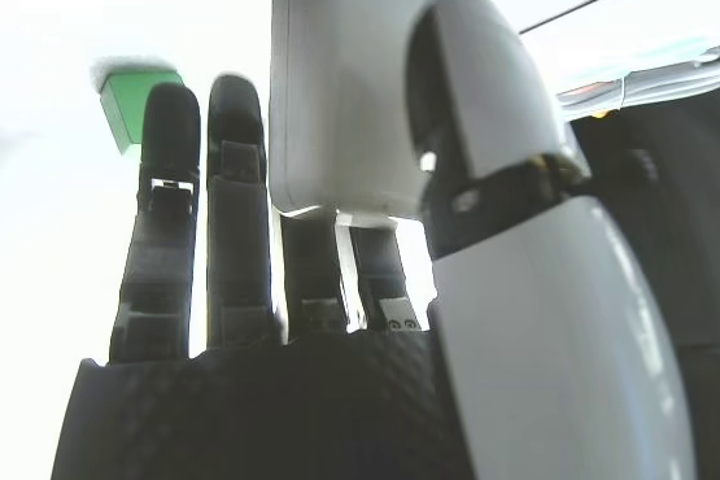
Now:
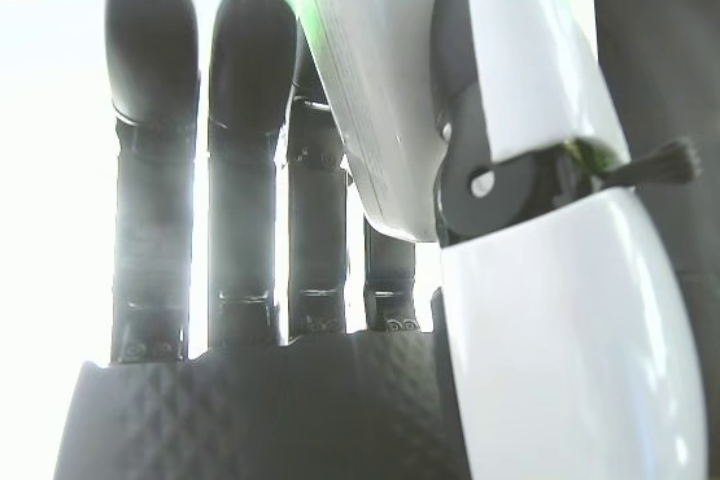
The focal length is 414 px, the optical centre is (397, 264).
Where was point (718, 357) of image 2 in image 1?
out of view
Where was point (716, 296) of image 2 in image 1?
out of view
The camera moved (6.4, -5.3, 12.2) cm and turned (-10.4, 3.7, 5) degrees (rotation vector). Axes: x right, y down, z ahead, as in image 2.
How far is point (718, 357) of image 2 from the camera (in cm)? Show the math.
In image 1: out of view, so can't triangulate
Depth by eye ≈ 73.5 cm
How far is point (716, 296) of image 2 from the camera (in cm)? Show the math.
In image 1: out of view, so can't triangulate
Depth by eye ≈ 69.4 cm
